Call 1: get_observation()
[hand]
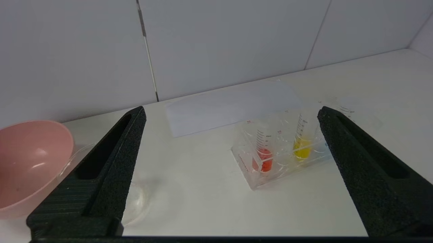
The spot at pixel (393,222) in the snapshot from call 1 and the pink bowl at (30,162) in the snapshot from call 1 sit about 18 inches from each other.
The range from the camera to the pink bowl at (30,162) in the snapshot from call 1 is 14 inches.
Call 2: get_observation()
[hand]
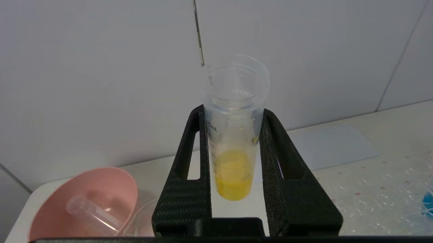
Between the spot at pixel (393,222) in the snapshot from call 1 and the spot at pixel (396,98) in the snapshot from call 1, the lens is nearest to the spot at pixel (393,222) in the snapshot from call 1.
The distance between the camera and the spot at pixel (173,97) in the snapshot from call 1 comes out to 20 inches.
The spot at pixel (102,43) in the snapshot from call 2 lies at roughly 13 inches from the camera.
